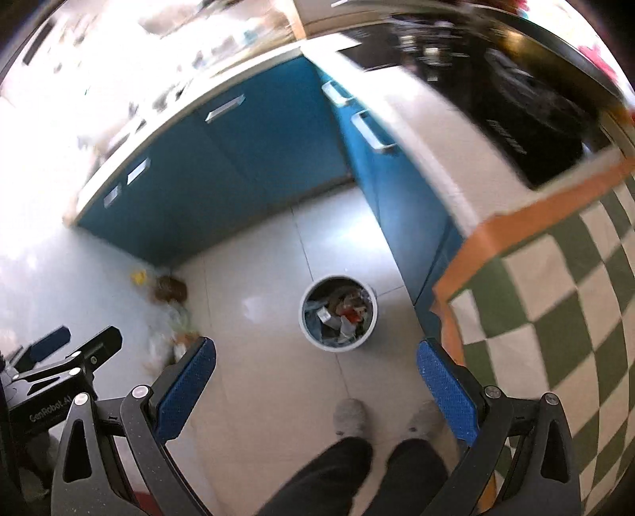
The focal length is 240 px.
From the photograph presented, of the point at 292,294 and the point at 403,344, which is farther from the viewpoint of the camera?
the point at 292,294

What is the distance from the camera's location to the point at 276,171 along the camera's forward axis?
96.7cm

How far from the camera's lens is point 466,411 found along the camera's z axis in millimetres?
61

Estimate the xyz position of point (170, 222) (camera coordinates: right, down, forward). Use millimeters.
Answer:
(-692, -221, 1001)

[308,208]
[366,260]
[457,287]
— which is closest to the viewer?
[457,287]

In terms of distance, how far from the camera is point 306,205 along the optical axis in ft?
4.042

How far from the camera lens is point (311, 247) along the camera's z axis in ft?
3.743

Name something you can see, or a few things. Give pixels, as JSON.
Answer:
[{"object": "green-checked cloth", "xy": [556, 318]}]

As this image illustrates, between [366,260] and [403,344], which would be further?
[366,260]

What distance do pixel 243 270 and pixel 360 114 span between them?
97.4 cm

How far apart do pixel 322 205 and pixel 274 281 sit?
17.73 inches

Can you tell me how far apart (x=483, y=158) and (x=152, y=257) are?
4.878 ft

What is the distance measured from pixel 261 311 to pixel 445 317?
2.939ft

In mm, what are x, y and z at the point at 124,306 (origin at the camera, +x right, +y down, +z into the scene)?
(-944, 186, 916)

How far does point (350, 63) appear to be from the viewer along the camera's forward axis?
1.242 feet

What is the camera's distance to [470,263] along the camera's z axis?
0.229 m

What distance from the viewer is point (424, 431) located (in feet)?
2.177

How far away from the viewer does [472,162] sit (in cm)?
23.0
